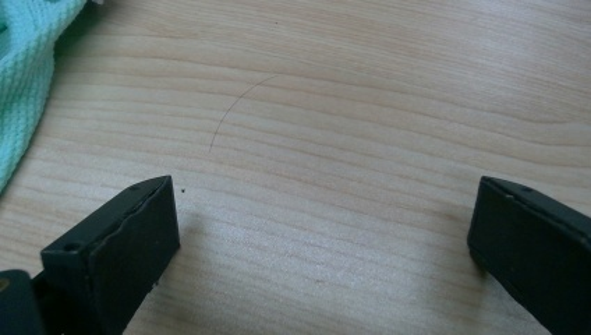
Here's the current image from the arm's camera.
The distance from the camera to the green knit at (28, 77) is 11.3 centimeters.
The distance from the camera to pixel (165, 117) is 11.8 centimeters.
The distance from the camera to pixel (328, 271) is 9.2 centimeters.
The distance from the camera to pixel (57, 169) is 10.8 centimeters.
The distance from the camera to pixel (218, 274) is 9.1 centimeters.
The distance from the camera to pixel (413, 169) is 10.7 centimeters.
